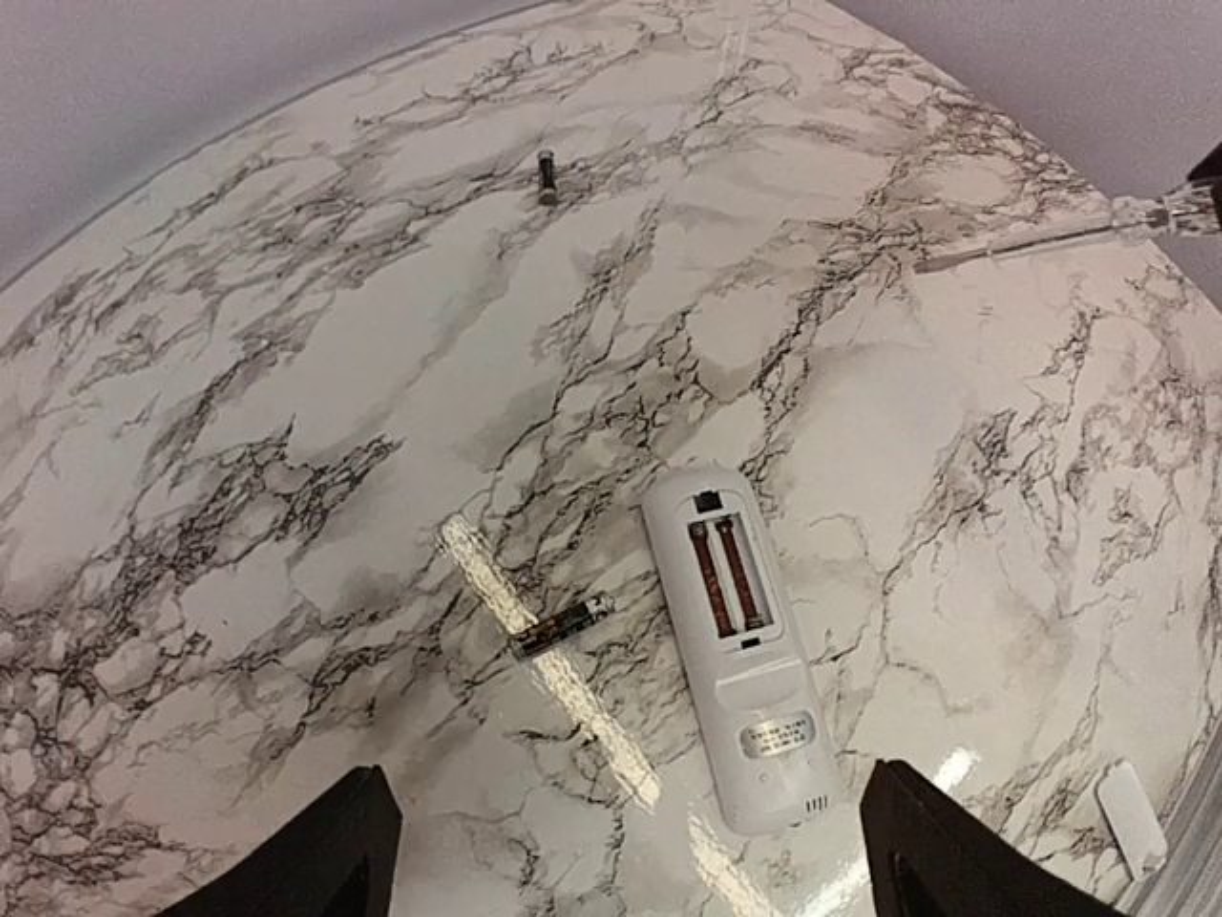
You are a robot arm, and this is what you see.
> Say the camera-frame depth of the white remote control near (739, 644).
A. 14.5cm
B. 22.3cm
B
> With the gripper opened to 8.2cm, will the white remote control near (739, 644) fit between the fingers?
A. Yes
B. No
A
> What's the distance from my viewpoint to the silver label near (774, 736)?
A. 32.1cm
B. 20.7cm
B
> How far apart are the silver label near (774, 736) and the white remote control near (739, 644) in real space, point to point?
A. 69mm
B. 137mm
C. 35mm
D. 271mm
C
